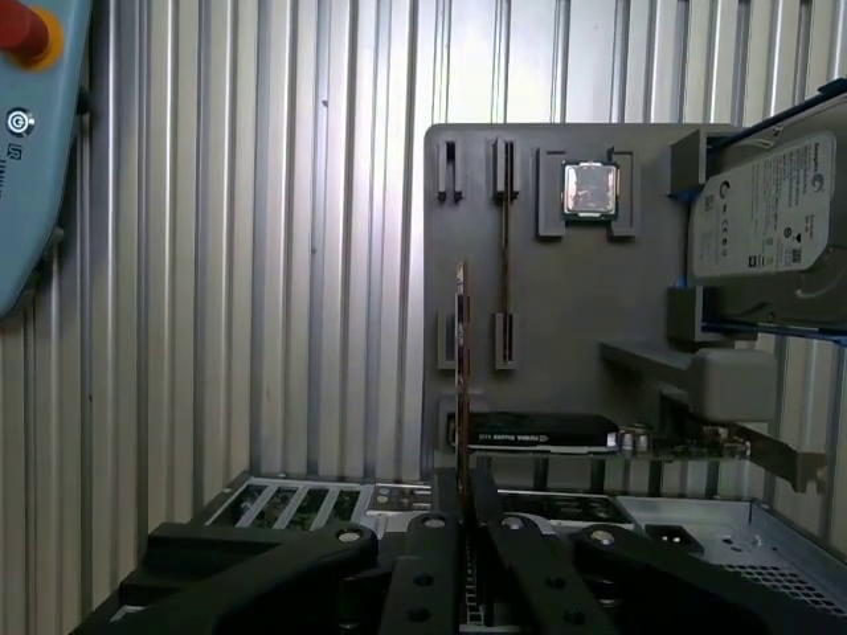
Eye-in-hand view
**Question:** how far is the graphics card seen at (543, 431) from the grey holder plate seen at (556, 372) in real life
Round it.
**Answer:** Approximately 8cm

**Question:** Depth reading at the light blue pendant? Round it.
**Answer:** Approximately 31cm

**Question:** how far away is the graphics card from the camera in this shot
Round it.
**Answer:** Approximately 28cm

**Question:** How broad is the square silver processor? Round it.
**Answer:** Approximately 3cm

